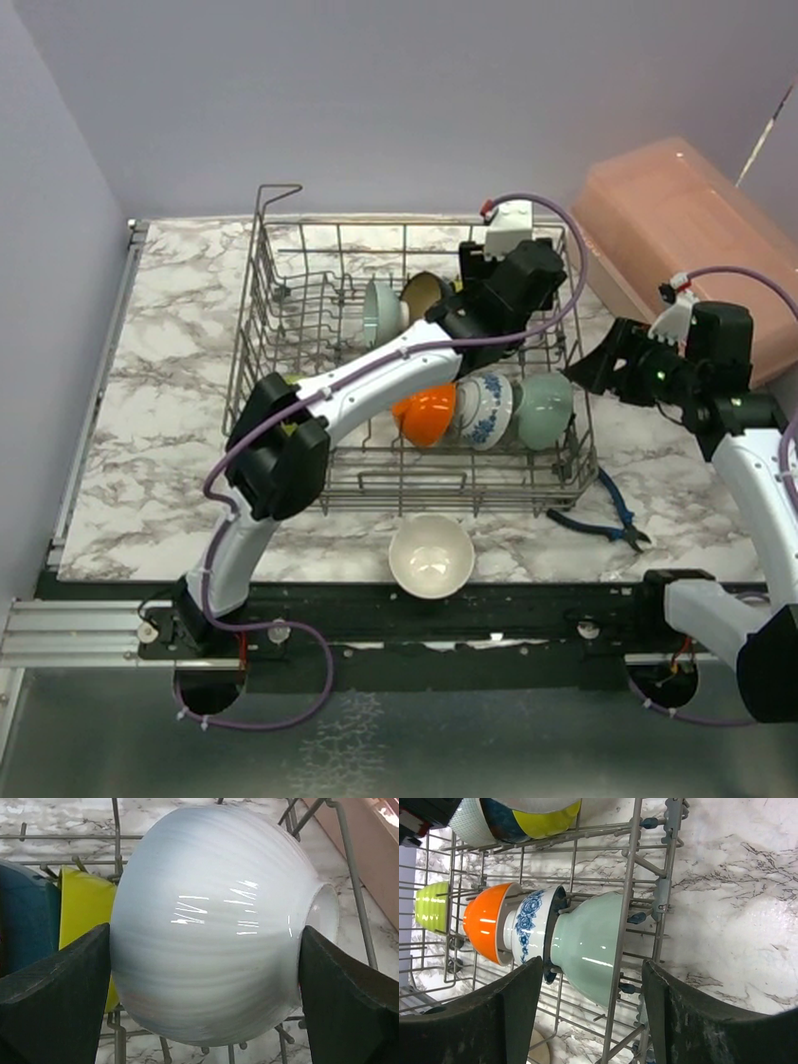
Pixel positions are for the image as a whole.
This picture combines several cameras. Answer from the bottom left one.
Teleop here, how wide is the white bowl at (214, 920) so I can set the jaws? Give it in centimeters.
7.6 cm
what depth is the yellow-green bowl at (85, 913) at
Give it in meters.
0.223 m
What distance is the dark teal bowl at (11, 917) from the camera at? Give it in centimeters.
19.3 cm
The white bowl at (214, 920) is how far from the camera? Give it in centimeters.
13.3 cm
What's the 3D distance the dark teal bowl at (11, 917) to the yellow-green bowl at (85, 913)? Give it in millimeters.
42 mm
